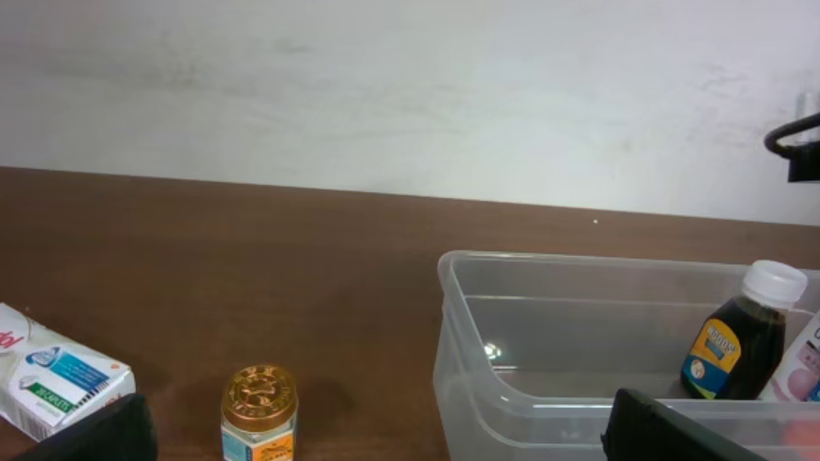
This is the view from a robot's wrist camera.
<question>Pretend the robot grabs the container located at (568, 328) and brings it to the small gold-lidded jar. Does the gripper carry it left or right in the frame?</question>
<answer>left</answer>
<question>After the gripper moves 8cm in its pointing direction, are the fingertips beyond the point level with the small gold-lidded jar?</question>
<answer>No.</answer>
